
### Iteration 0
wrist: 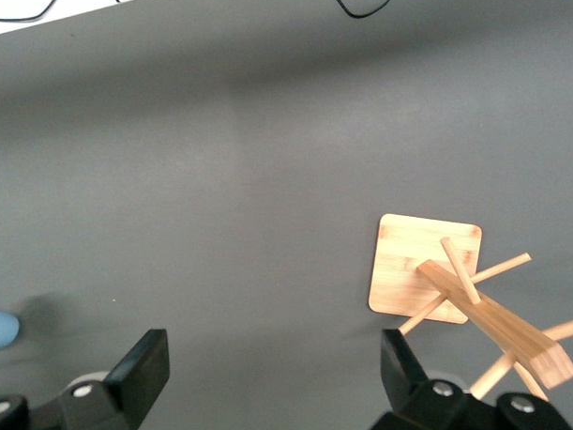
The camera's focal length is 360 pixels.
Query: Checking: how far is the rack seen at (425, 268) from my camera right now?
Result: 54.6 centimetres.
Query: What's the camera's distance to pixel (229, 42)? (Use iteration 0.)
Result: 60.1 centimetres.

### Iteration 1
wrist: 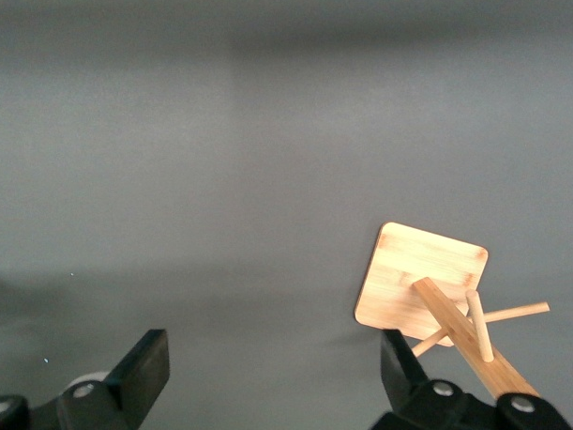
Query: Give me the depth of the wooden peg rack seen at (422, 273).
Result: 53.2 centimetres.
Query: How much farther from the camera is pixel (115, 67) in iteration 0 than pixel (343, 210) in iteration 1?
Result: 9.0 centimetres.
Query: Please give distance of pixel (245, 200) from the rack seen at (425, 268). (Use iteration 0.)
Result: 30.5 centimetres.
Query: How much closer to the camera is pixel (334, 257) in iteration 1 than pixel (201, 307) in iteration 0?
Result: 8.3 centimetres.
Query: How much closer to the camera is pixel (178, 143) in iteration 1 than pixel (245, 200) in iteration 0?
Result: 8.1 centimetres.
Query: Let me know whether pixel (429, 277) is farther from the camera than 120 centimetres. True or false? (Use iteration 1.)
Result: False.
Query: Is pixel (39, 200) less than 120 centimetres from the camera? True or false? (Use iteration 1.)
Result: True.
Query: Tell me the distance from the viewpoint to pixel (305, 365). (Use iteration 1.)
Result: 57.3 centimetres.
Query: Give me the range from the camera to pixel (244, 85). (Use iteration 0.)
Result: 60.2 centimetres.
